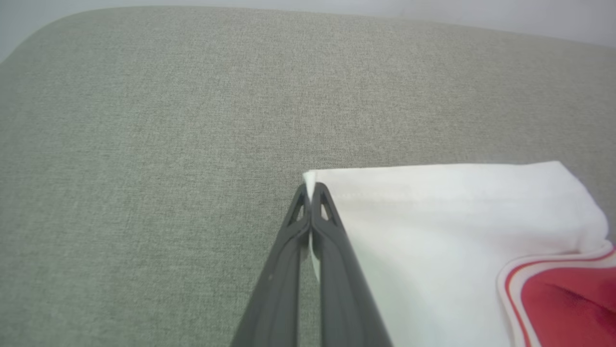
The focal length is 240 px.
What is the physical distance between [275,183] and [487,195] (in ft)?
0.428

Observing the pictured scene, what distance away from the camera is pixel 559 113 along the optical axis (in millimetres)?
188

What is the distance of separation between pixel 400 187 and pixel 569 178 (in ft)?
0.443

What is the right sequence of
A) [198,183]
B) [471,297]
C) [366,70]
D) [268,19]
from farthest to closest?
[268,19] > [366,70] > [198,183] > [471,297]

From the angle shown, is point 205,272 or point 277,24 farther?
point 277,24

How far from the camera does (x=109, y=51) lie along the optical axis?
201mm

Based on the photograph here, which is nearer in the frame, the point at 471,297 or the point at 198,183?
the point at 471,297

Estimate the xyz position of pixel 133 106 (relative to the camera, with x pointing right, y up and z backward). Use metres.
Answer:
(-0.130, 0.058, -0.169)

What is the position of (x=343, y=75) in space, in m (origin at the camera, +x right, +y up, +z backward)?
(0.028, 0.088, -0.189)

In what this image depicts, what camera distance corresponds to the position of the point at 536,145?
169 millimetres

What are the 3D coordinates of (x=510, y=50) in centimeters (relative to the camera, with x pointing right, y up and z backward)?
(21.1, 14.0, -23.4)

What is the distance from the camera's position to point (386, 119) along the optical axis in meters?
0.170

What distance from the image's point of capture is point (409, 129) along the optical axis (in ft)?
0.548

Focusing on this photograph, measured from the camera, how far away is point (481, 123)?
0.174 m

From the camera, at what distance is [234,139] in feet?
0.517

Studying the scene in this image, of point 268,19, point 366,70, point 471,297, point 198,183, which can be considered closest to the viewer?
point 471,297

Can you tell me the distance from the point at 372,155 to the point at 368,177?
0.022 metres

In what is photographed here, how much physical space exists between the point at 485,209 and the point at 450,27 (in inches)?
8.88

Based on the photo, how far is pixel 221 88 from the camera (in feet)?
0.586

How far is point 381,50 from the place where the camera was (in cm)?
21.0

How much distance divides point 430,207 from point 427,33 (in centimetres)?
20.1

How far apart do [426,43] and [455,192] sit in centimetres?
16.6

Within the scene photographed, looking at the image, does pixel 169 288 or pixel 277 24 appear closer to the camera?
pixel 169 288
